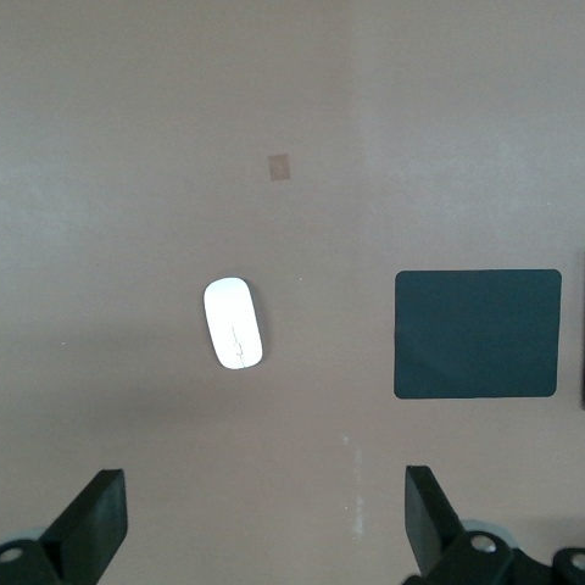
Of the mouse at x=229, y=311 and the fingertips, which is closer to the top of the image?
the mouse at x=229, y=311
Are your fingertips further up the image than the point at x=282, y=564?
yes
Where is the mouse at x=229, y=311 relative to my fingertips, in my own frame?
left: 72 mm, up: 10 mm, forward: 410 mm
